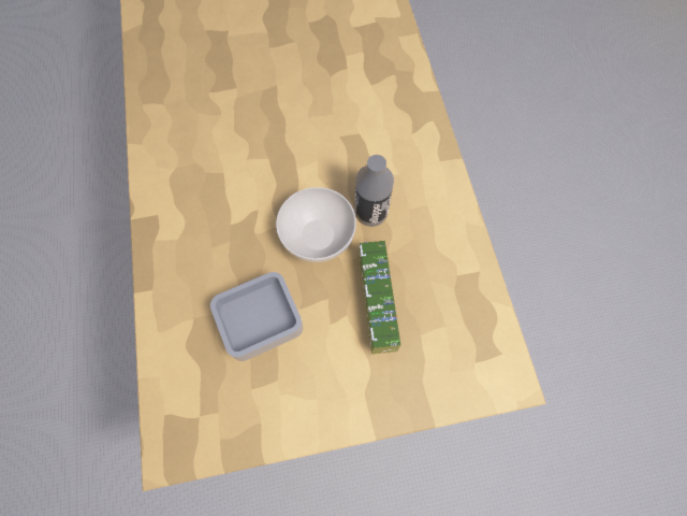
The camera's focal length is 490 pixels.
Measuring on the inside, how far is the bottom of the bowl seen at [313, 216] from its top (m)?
0.051

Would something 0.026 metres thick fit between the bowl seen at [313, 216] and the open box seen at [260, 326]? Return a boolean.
true

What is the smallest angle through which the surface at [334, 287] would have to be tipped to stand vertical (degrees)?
90

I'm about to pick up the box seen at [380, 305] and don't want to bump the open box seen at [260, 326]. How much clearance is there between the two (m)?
0.107

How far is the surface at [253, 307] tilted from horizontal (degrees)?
0

